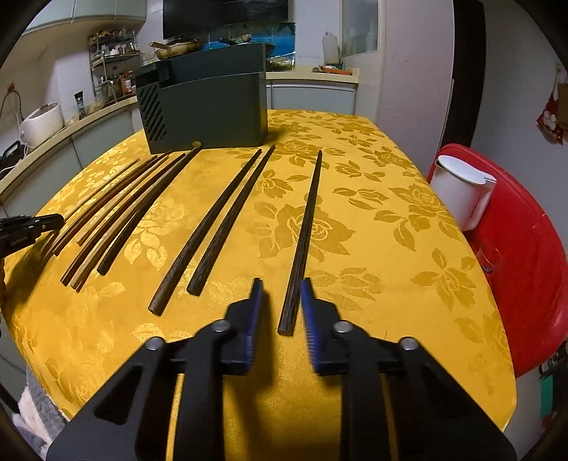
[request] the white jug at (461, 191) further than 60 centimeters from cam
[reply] no
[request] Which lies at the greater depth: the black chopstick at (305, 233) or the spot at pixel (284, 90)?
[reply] the spot at pixel (284, 90)
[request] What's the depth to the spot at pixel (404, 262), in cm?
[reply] 14.3 centimeters
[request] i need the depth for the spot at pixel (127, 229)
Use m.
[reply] 0.169 meters
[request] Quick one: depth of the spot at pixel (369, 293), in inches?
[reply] 5.0 inches
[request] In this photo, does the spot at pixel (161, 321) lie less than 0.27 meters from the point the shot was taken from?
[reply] yes
